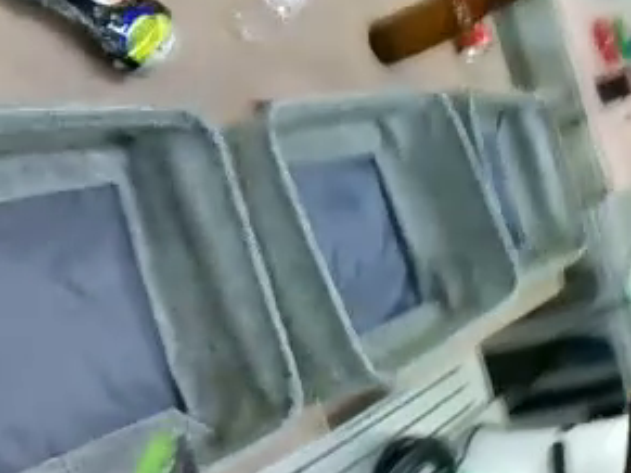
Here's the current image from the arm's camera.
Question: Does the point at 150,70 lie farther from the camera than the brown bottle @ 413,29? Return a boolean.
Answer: False

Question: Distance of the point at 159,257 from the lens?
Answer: 21.2 inches

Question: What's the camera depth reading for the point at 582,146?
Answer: 76.7 inches

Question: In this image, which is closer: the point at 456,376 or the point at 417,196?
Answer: The point at 417,196

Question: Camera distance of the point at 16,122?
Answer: 15.8 inches

